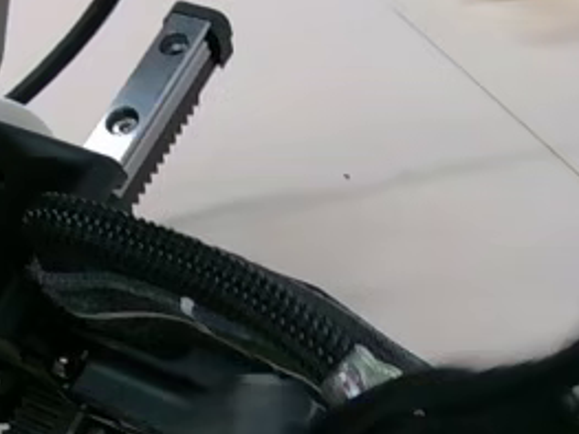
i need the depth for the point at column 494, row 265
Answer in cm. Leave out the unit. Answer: 32.2
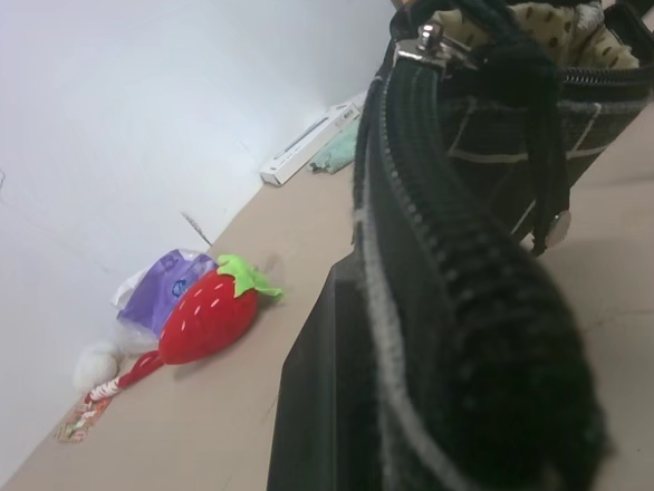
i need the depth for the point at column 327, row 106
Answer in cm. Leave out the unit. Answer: 88.9
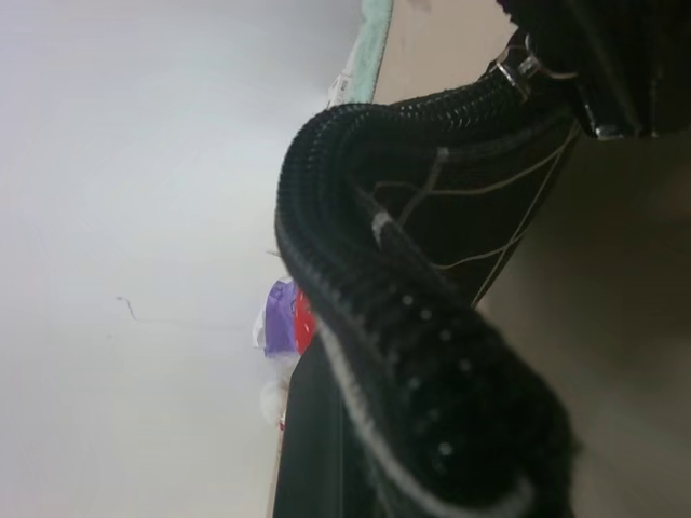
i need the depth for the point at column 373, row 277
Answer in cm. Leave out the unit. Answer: 6.9
